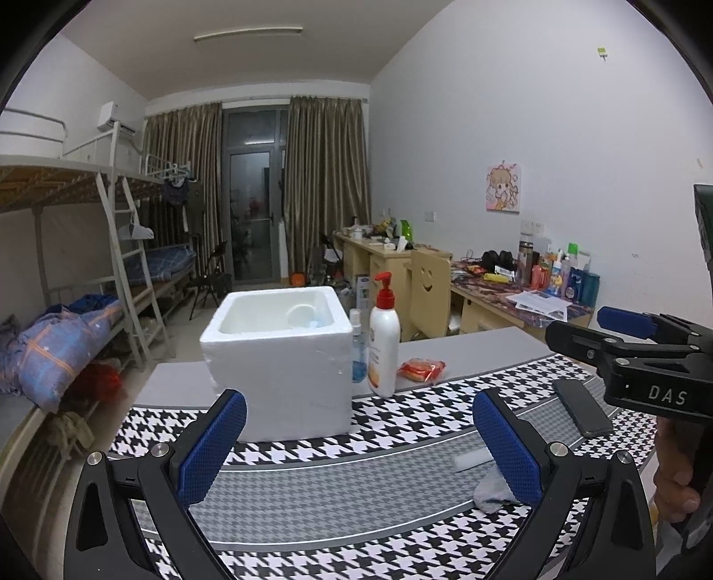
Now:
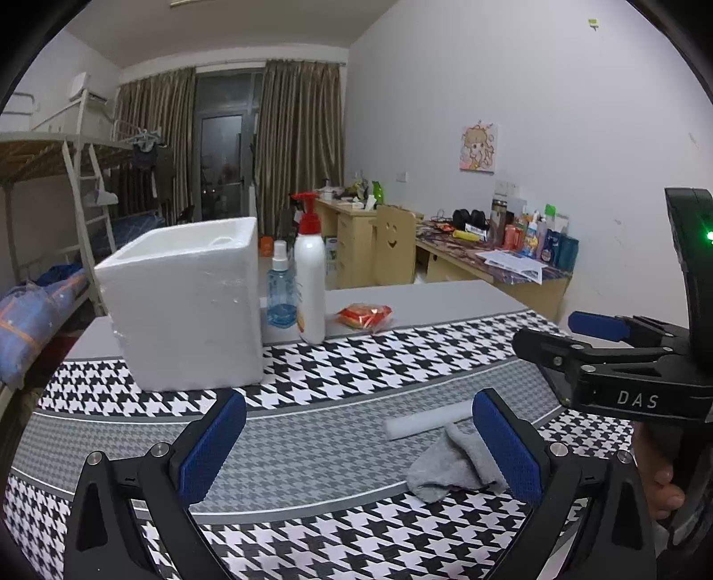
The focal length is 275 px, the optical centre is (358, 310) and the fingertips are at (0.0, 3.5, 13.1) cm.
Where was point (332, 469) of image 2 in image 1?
[418, 496]
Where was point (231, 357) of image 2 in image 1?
[326, 414]
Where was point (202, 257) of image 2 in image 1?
[316, 339]
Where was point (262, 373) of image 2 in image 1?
[349, 424]
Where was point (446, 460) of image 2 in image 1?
[499, 483]
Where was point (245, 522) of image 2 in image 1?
[357, 541]
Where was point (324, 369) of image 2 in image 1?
[398, 418]
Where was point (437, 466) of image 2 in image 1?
[493, 488]
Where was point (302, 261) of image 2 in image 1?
[381, 332]
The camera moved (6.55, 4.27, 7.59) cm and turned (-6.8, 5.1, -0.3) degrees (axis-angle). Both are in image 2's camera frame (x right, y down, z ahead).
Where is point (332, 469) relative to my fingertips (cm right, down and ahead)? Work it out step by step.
In image 1: (418, 496)
Lens distortion: too large to triangulate
Depth by eye ≈ 20.7 cm
Right of the camera ≈ -2.2 cm
Down from the camera ≈ 13.6 cm
From the fingertips = (right, down, depth) - fingertips = (-2.2, 13.6, 20.7) - (0.0, 3.5, 13.1) = (-2.2, 10.1, 7.6) cm
Would closing now pinch that exact spot? no
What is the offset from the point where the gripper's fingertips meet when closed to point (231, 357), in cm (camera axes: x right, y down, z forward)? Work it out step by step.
In image 1: (326, 414)
Lens distortion: too large to triangulate
Depth by eye ≈ 26.6 cm
Right of the camera ≈ -13.4 cm
Down from the camera ≈ 5.0 cm
From the fingertips = (right, down, depth) - fingertips = (-13.4, 5.0, 26.6) - (0.0, 3.5, 13.1) = (-13.4, 1.5, 13.5) cm
Would closing now pinch that exact spot? no
